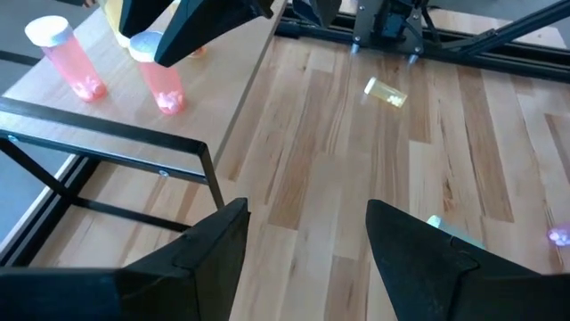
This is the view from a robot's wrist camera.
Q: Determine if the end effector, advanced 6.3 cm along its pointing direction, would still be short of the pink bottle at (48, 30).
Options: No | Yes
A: Yes
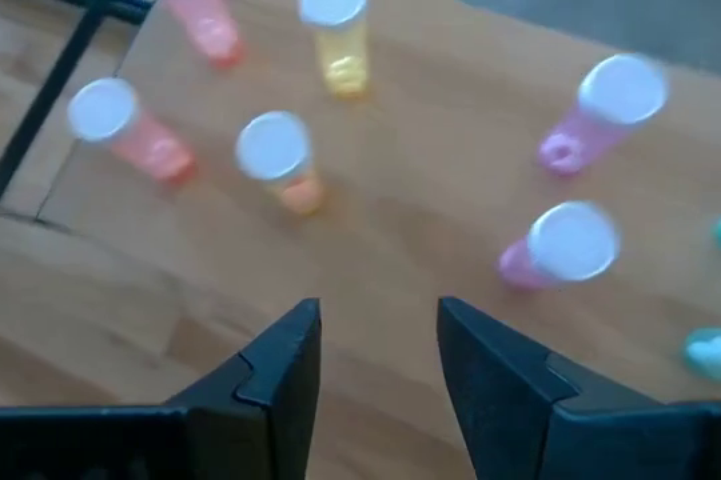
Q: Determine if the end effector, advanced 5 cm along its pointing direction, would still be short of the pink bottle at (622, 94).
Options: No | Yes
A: Yes
